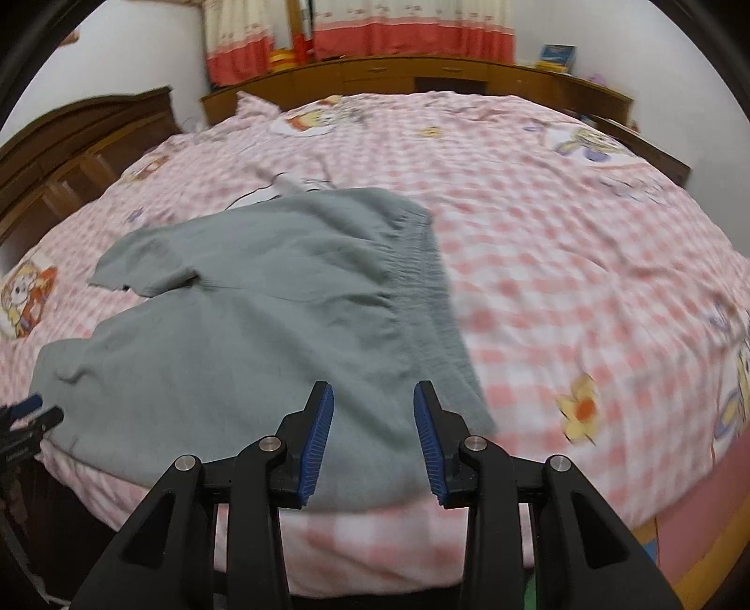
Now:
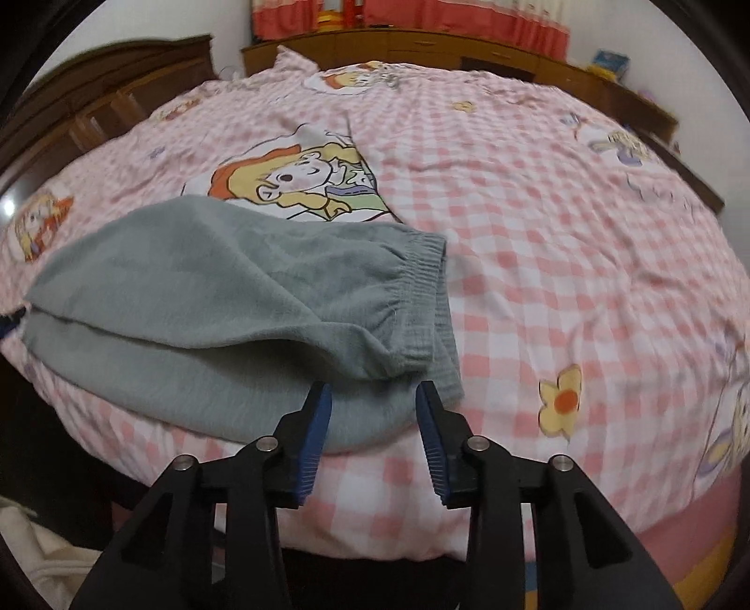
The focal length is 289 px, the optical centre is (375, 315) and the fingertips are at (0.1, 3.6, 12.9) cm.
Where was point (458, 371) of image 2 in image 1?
[483, 401]
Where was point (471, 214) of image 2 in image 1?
[465, 248]
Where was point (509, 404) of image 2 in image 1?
[536, 424]
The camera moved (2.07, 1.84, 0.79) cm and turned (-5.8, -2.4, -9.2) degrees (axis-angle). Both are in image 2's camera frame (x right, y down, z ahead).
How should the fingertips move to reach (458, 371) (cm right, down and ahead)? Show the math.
In image 1: (483, 401)
Lens distortion: too large to triangulate
Depth by eye ≈ 16.7 cm
Right of the camera ≈ 5.0 cm
Down from the camera ≈ 3.4 cm
From the fingertips = (right, down, depth) - fingertips = (5.0, 3.4, 16.7) - (0.1, 3.6, 12.9) = (4.9, -0.2, 3.8) cm
Is that point where the fingertips would close? no
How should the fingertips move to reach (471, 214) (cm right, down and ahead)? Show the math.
In image 1: (465, 248)
Lens distortion: too large to triangulate
Depth by eye ≈ 26.3 cm
Right of the camera ≈ 9.5 cm
Down from the camera ≈ -9.9 cm
From the fingertips = (right, down, depth) - fingertips = (9.5, -9.9, 26.3) - (0.1, 3.6, 12.9) = (9.4, -13.5, 13.4) cm
Is that point where the fingertips would close? no
